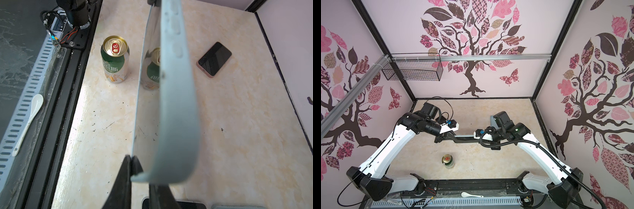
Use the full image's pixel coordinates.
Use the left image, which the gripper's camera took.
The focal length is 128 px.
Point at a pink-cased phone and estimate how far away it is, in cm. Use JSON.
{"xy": [214, 59], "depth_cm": 45.3}
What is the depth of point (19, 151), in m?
0.274
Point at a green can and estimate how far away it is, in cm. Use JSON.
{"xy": [115, 59], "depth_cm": 27.7}
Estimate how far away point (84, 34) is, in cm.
40.4
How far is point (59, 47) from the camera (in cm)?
37.8
